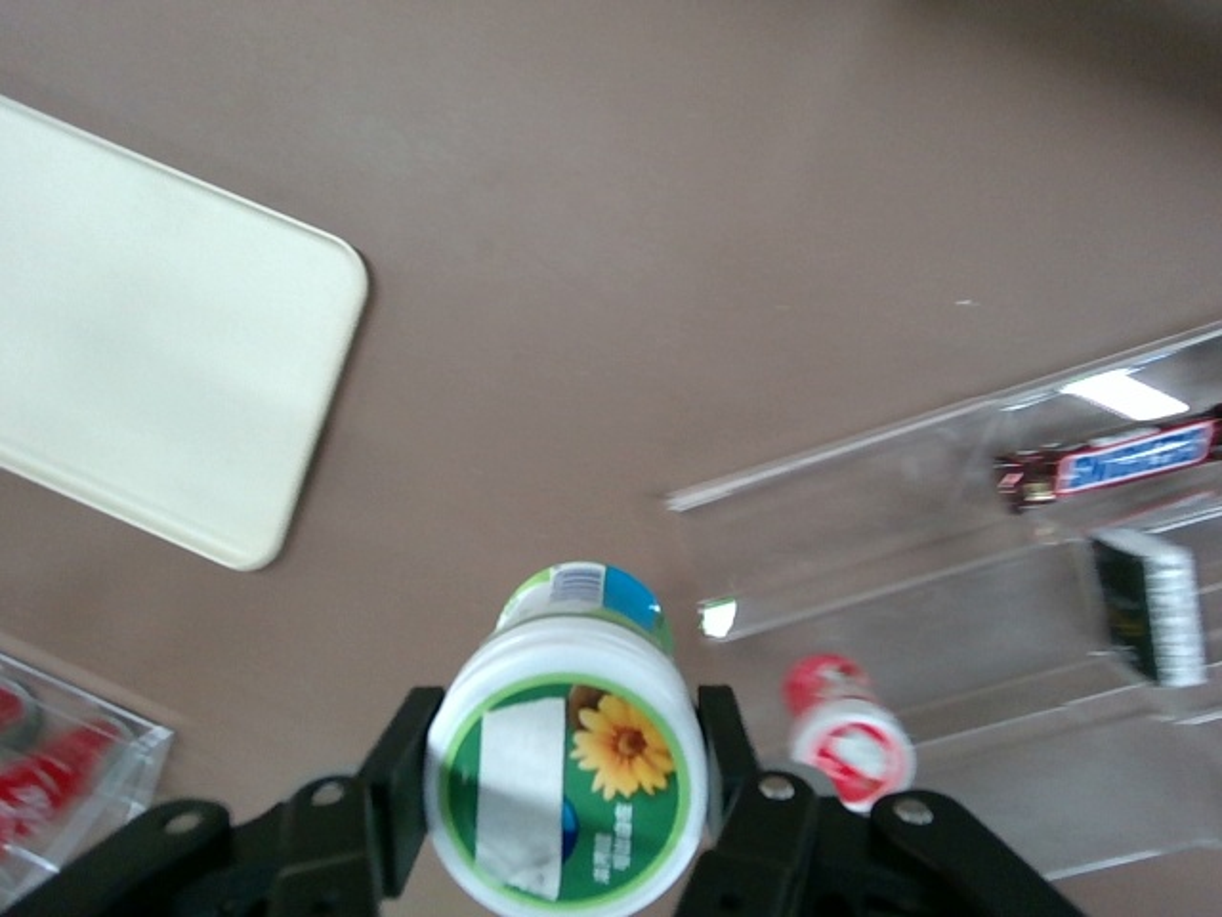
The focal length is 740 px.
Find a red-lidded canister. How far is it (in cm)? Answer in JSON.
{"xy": [848, 734], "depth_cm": 37.0}
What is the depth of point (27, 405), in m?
0.575
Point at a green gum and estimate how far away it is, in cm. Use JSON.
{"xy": [568, 789], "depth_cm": 13.4}
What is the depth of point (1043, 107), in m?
0.484
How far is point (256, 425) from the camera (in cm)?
55.9
